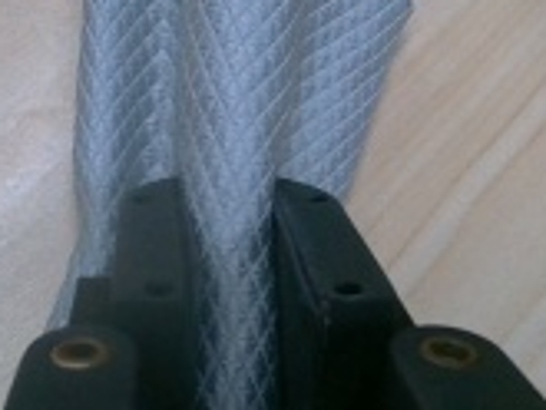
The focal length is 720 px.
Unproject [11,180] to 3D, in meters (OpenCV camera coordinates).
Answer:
(-0.045, -0.004, 0.119)

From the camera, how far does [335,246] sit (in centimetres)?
8.5

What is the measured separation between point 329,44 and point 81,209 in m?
0.05

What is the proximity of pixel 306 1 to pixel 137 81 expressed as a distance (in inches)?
1.12

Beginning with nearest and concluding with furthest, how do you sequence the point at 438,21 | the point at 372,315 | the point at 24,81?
the point at 372,315 < the point at 24,81 < the point at 438,21

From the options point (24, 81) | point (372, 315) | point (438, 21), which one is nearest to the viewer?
point (372, 315)

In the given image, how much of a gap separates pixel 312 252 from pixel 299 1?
42 millimetres

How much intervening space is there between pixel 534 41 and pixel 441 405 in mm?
112

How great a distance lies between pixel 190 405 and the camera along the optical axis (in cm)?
8.1

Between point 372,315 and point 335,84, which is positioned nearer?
point 372,315

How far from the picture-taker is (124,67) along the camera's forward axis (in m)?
0.11

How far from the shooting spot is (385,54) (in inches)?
5.27

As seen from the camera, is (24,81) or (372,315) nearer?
(372,315)

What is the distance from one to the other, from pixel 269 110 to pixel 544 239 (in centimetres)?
7.1

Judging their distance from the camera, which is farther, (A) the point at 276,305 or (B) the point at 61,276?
(B) the point at 61,276

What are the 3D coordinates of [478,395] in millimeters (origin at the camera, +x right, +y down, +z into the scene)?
(18, 17, 67)

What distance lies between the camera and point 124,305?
0.07 meters

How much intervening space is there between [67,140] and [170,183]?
30mm

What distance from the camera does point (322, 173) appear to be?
0.11m

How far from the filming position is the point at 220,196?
3.71 inches

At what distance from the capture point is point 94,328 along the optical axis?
72 millimetres

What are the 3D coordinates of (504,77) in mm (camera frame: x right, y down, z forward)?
(45, -26, 153)

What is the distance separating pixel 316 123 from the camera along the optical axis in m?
0.11
